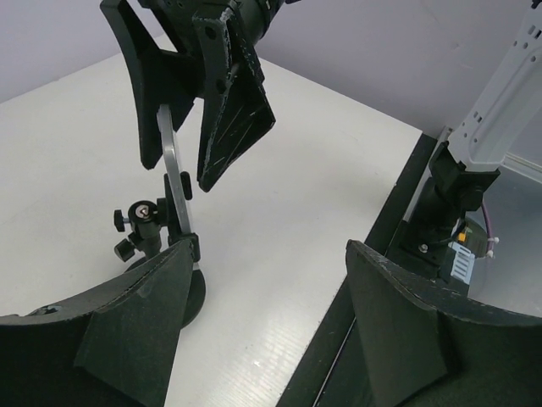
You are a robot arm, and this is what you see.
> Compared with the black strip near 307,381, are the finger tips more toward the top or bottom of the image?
The finger tips are closer to the top edge than the black strip near 307,381.
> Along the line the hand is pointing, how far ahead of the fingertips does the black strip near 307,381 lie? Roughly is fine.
1 centimetre from the fingertips.
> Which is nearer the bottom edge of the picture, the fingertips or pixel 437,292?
Pixel 437,292 is nearer the bottom of the picture than the fingertips.
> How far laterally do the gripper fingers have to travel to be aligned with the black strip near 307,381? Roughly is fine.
4 centimetres to the right, more or less.
